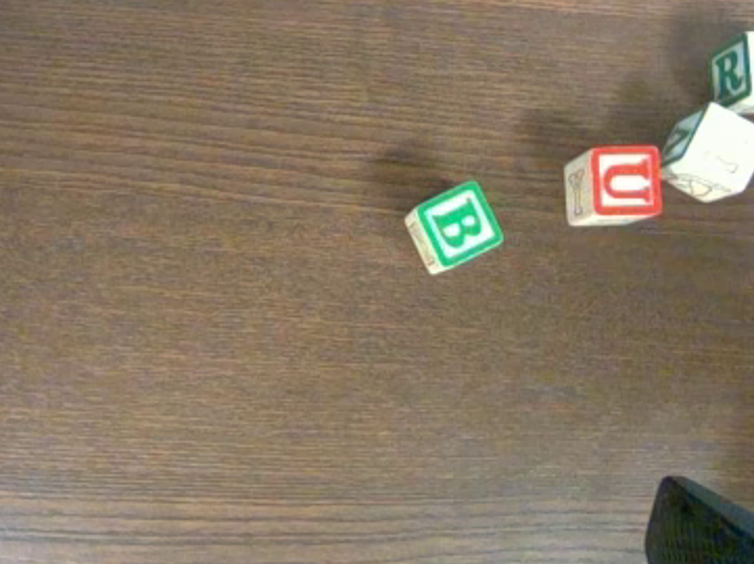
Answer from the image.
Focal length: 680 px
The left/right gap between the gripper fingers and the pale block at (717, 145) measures 7 inches right.
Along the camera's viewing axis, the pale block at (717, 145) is 12 inches out.
